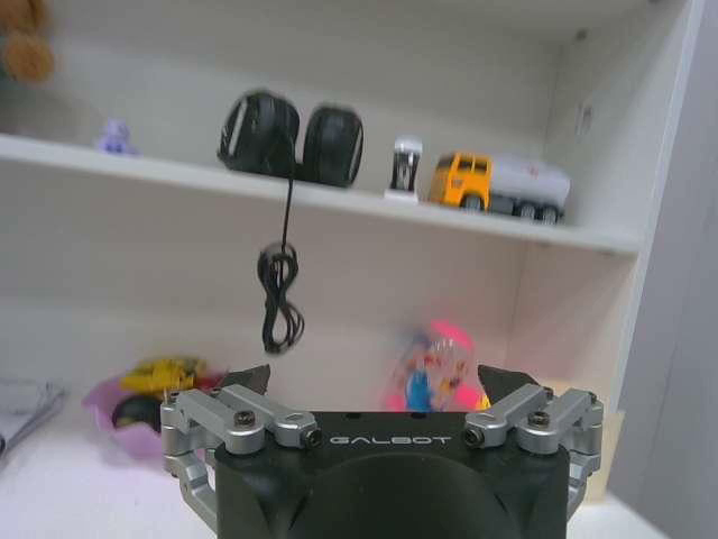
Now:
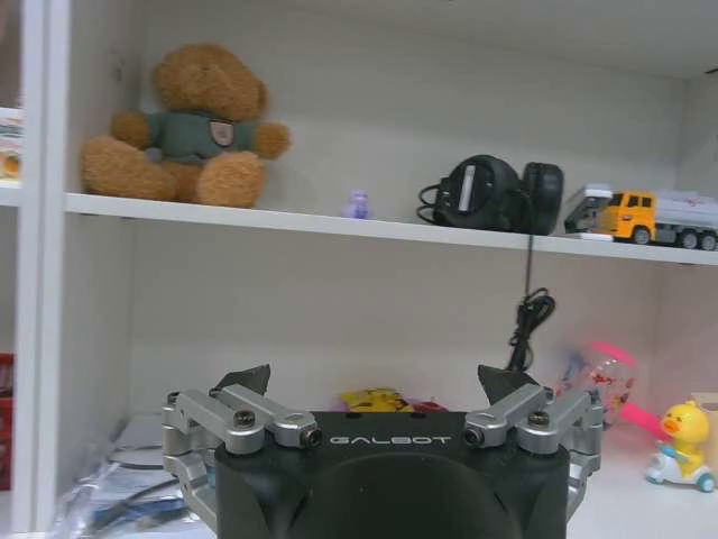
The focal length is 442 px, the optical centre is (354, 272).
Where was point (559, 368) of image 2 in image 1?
[401, 347]
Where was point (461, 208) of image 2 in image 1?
[230, 151]
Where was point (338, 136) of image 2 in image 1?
[143, 68]
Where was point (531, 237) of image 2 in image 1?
[290, 184]
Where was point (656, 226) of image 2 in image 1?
[491, 194]
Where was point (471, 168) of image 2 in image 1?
[244, 106]
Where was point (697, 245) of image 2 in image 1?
[535, 218]
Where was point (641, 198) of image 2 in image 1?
[474, 162]
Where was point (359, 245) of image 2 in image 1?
[166, 196]
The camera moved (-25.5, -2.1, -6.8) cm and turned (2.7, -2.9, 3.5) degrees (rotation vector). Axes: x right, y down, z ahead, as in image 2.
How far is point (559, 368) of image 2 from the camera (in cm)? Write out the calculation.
In image 1: (401, 347)
Lens distortion: small
Without the rotation = (401, 347) rotated by (-2.7, 2.9, -3.5) degrees = (430, 365)
Disparity in x = 430 − 559 = -129 px
Pixels from centre = 430 − 354 = 76 px
Depth = (focal length × move right − pixels from centre × move ahead) / disparity = (442 × (-25.5) − 76 × (-6.8)) / (-129) = (-11271 − (-516.8)) / (-129) = -10754.2 / (-129) = 83.4 cm
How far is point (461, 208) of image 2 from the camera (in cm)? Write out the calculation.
In image 1: (230, 151)
Lens distortion: small
Without the rotation = (230, 151) rotated by (-2.7, 2.9, -3.5) degrees = (249, 181)
Disparity in x = 249 − 461 = -212 px
Pixels from centre = 249 − 354 = -105 px
Depth = (focal length × move right − pixels from centre × move ahead) / disparity = (442 × (-25.5) − (-105) × (-6.8)) / (-212) = (-11271 − 714) / (-212) = -11985 / (-212) = 56.5 cm
